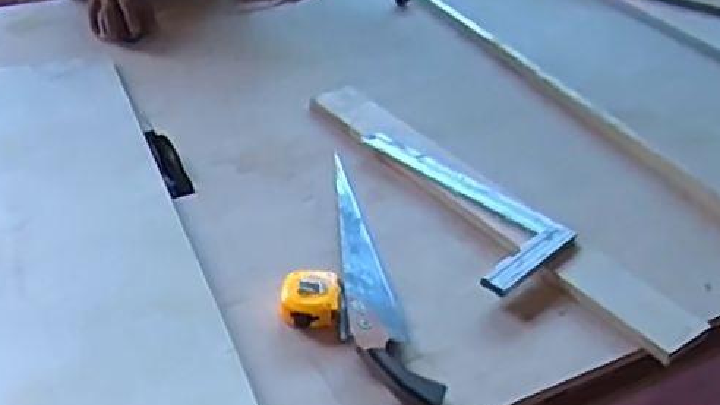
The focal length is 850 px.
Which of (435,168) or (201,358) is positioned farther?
(435,168)

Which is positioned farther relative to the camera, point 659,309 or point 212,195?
point 212,195

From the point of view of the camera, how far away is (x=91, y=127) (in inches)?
48.57

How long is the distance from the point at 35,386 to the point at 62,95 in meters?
0.599

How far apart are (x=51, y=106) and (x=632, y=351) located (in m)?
0.887

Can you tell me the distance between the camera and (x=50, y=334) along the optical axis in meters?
0.891

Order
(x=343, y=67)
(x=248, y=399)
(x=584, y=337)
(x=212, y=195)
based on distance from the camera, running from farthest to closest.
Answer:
1. (x=343, y=67)
2. (x=212, y=195)
3. (x=584, y=337)
4. (x=248, y=399)

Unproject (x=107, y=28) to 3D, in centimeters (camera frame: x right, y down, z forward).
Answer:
(-44.6, -30.8, 147.8)

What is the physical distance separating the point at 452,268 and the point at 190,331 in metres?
0.343

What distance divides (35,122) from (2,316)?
410 millimetres

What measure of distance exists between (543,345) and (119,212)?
0.552 meters

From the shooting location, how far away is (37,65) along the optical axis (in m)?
1.373

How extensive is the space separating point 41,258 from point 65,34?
61.0 cm

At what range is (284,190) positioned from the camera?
1164 mm

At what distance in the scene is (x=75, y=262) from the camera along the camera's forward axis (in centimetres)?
98.8

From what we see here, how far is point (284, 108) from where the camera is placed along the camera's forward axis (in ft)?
4.462

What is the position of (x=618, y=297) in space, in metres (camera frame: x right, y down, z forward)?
(0.328, 0.121, 1.092)

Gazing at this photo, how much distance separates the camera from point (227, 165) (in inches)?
47.13

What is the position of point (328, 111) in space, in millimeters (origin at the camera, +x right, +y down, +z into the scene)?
(-50, -144, 1340)

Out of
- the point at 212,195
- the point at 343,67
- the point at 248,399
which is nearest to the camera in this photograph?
the point at 248,399

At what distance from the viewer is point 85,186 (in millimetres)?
1115

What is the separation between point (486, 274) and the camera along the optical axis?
3.419ft

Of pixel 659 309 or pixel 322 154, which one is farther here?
pixel 322 154
